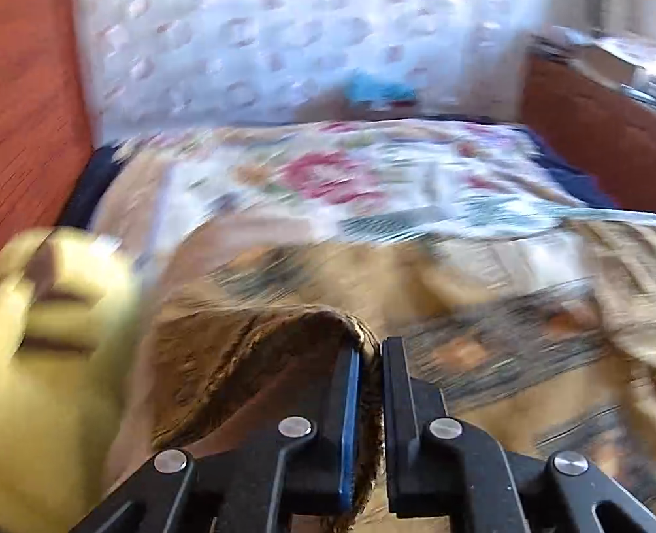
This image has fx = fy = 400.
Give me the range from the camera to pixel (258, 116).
1854 mm, roughly.
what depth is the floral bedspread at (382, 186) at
The depth is 1006 mm.
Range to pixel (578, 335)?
It's 291 mm away.
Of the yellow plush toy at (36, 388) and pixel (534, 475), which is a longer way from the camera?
The yellow plush toy at (36, 388), by depth.
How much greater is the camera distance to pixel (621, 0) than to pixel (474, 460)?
It's 1242 mm farther away.
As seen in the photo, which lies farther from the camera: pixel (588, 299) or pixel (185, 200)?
Pixel (185, 200) is more distant.
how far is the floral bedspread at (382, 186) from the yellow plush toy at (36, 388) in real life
~883 mm
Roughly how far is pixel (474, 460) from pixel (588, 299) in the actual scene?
Approximately 337 mm.
